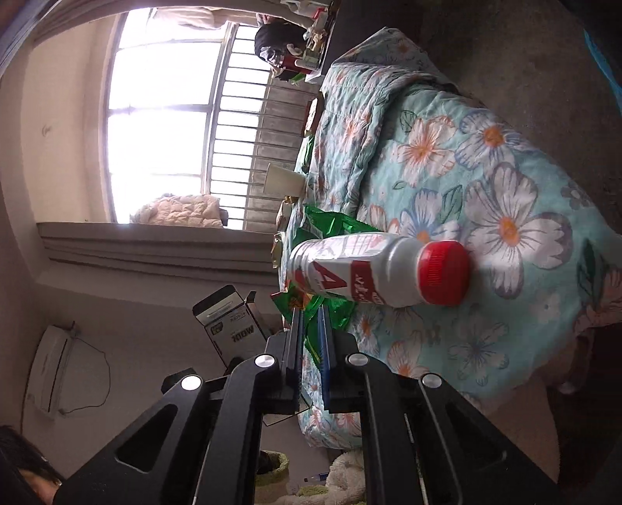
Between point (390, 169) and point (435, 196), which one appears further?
point (390, 169)

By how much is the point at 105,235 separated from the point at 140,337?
2.684 feet

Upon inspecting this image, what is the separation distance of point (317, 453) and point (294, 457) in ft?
0.554

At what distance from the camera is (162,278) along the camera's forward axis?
4.914ft

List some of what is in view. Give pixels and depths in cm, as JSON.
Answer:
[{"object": "quilt", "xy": [505, 187], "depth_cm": 9.9}, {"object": "red-capped bottle", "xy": [381, 268], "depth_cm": 14.2}]

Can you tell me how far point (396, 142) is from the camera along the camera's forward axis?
0.674 feet

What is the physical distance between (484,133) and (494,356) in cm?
14.3

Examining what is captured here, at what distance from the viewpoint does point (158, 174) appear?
85.56 inches

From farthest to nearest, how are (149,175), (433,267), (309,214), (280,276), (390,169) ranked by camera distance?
(149,175), (280,276), (309,214), (390,169), (433,267)

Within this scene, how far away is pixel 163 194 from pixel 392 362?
8.605 feet

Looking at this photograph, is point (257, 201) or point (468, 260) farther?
point (257, 201)

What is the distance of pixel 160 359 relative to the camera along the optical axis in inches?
56.66

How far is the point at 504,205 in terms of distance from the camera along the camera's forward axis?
0.331 ft

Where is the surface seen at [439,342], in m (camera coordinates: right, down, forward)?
(0.091, 0.059, 0.140)

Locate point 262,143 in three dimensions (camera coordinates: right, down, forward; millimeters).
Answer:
(-466, -1148, 2214)

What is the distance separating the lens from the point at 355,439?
25.0 centimetres

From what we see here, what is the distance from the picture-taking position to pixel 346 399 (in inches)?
2.68

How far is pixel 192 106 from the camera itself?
1.841 metres
